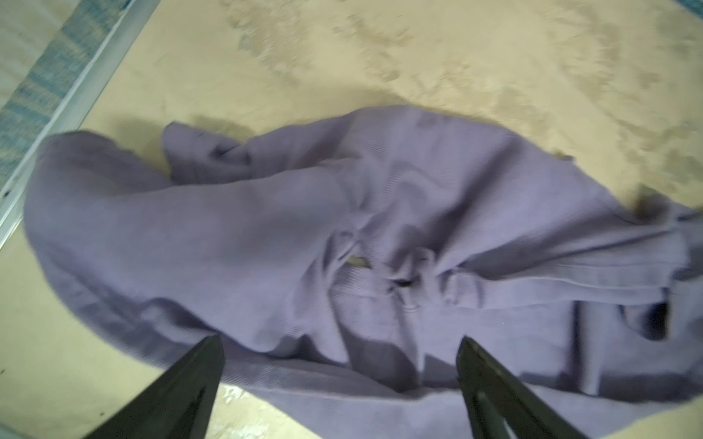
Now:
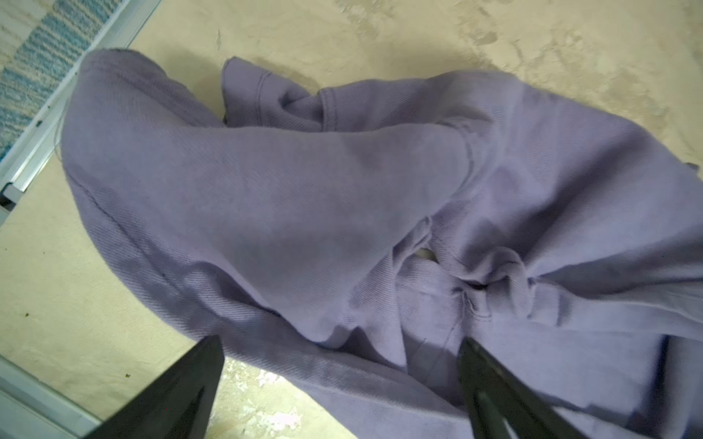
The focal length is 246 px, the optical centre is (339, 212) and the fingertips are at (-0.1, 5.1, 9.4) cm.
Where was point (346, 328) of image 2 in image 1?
[293, 337]
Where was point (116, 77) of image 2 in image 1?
[65, 160]
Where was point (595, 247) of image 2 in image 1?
[492, 237]
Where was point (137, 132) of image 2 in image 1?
[82, 203]
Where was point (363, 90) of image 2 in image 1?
[285, 134]
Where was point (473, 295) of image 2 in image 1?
[401, 291]
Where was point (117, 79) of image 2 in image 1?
[65, 162]
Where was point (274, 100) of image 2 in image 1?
[205, 155]
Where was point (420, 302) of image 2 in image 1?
[359, 305]
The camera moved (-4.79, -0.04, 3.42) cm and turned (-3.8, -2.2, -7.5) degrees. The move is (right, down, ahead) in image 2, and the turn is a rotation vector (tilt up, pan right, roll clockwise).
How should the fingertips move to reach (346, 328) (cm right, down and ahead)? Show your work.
In image 1: (293, 337)
Lens distortion: small
With the camera's turn undone = (293, 337) rotated by (3.8, 2.2, 7.5) degrees = (290, 310)
Disparity in x = 290 - 346 = -56 px
Pixels from centre = 290 - 339 = -49 px
Depth = (focal length × move right - pixels from centre × move ahead) / disparity = (246 × (-4.79) - (-49) × 3.42) / (-56) = (-1178.34 - (-167.58)) / (-56) = -1010.76 / (-56) = 18.0 cm
Right of the camera ≈ 0.5 cm
Down from the camera ≈ 7.9 cm
Offset = (right, down, depth) - fingertips = (0.5, 7.9, 18.0) - (-0.1, 5.1, 9.4) = (0.6, 2.8, 8.6) cm
Between the fingers? no
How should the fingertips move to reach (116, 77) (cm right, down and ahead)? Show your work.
In image 1: (65, 160)
Lens distortion: small, but non-square pixels can throw off triangulation
Estimated depth ≈ 12.8 cm
Right of the camera ≈ -11.6 cm
Down from the camera ≈ -6.6 cm
Offset = (right, down, depth) - fingertips = (-11.6, -6.6, 12.8) - (-0.1, 5.1, 9.4) = (-11.5, -11.7, 3.4) cm
Between the fingers? no
